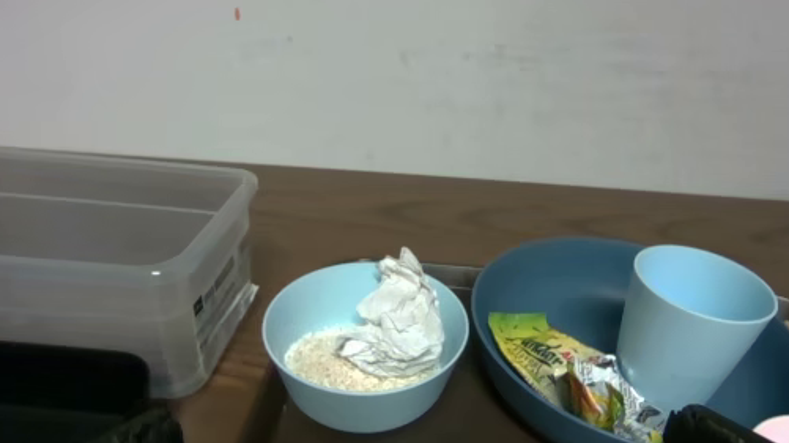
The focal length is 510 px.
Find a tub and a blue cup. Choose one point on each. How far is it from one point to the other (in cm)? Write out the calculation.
Tub: at (73, 270), depth ≈ 24.3 cm
Blue cup: at (696, 341), depth ≈ 26.0 cm
Gap across the image ≈ 31.0 cm
Depth gap = 26.0 − 24.3 = 1.7 cm
Straight-line distance = √(gap across the image² + depth gap²) = √(31.0² + 1.7²) = 31.0 cm
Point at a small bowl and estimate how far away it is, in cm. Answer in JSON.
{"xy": [364, 409], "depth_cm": 26.2}
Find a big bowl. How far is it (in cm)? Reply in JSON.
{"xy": [569, 282], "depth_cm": 39.1}
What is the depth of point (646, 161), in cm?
60.4
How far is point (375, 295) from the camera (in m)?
0.33
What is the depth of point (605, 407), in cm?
24.7
